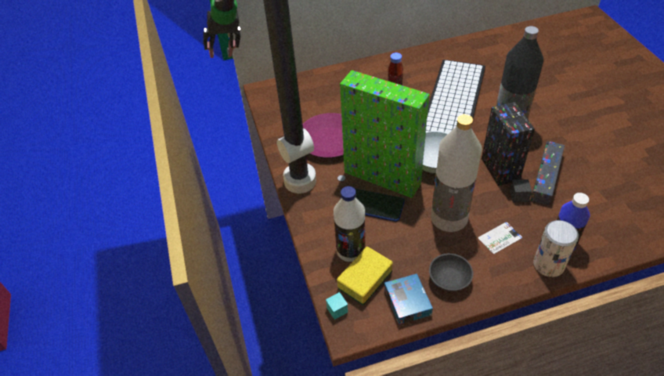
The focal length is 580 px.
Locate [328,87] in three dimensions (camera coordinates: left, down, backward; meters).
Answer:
(0.011, -0.302, -1.739)

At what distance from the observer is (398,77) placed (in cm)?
164.1

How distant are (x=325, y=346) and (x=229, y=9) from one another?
1.088 meters

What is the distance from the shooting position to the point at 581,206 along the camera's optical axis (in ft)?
3.945

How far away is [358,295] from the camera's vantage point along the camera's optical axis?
1224 mm

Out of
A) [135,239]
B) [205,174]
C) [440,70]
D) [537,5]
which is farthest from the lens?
[205,174]

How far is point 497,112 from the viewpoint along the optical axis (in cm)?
136.4

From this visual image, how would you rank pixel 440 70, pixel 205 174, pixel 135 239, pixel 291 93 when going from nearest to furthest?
pixel 291 93
pixel 440 70
pixel 135 239
pixel 205 174

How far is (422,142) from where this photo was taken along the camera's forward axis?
133.3 centimetres

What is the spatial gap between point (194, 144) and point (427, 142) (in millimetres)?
1341

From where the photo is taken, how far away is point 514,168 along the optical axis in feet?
4.618

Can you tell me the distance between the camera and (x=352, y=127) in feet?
4.477

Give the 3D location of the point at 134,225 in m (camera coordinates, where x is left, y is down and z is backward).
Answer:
(0.772, 0.148, -2.261)

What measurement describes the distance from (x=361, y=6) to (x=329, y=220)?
2.239 feet

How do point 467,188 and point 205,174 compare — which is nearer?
point 467,188

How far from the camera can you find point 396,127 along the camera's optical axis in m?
1.290

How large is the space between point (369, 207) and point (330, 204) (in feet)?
0.323

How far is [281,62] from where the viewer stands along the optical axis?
1.181 m

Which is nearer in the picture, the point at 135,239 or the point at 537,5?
the point at 537,5

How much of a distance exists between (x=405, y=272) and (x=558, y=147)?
1.760ft

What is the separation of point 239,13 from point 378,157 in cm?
58.3

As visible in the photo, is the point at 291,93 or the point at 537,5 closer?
the point at 291,93

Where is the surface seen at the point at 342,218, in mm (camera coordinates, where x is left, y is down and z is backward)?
(-22, 65, -1211)
